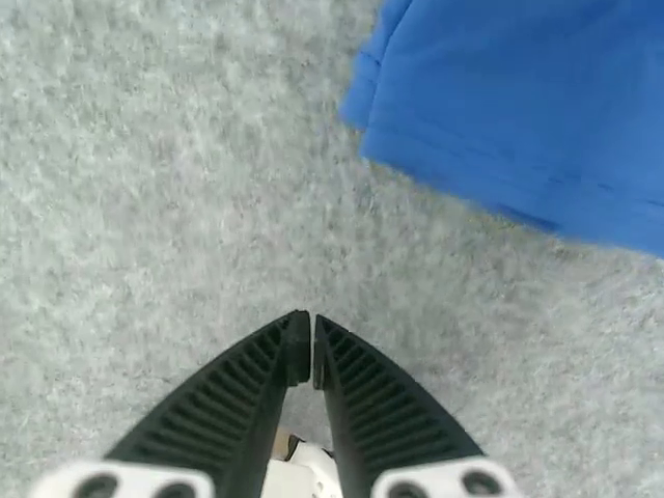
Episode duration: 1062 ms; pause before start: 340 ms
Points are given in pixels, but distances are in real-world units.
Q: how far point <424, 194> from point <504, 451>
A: around 14.2 cm
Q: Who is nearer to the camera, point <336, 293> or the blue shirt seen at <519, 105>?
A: the blue shirt seen at <519, 105>
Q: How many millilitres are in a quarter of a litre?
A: 250 millilitres
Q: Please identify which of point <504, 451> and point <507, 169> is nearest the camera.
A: point <507, 169>
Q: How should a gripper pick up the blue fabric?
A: Pinch an edge and lift gently
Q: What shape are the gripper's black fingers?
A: They are long and taper to narrow tips.
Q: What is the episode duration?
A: The episode duration is 1062 ms.
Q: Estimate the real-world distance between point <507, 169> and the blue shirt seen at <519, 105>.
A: around 2.2 cm
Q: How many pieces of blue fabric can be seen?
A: Just one
